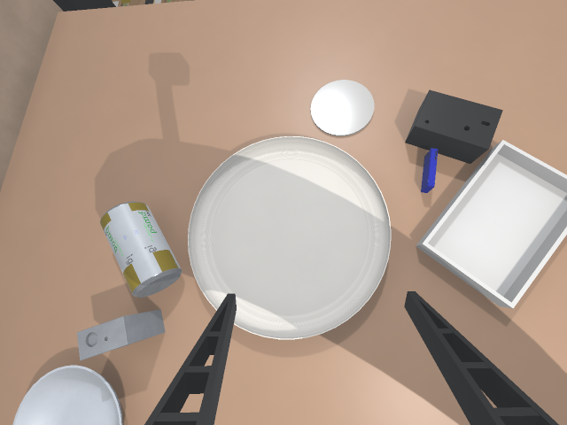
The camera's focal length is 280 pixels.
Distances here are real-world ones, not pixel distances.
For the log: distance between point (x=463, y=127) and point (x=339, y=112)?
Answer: 0.166 m
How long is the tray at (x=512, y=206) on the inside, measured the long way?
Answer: 0.164 m
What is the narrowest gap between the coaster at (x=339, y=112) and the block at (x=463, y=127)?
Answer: 0.058 m
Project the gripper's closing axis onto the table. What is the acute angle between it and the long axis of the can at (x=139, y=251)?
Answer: 57°
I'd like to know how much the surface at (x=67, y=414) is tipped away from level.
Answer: 0°
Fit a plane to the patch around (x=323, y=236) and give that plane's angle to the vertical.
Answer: 90°
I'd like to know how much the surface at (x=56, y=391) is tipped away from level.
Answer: 39°
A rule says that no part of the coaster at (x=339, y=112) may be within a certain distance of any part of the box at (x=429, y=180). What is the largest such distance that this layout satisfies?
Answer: 0.094 m
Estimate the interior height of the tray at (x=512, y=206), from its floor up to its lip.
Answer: 0.022 m
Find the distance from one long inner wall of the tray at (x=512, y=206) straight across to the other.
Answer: 0.106 m
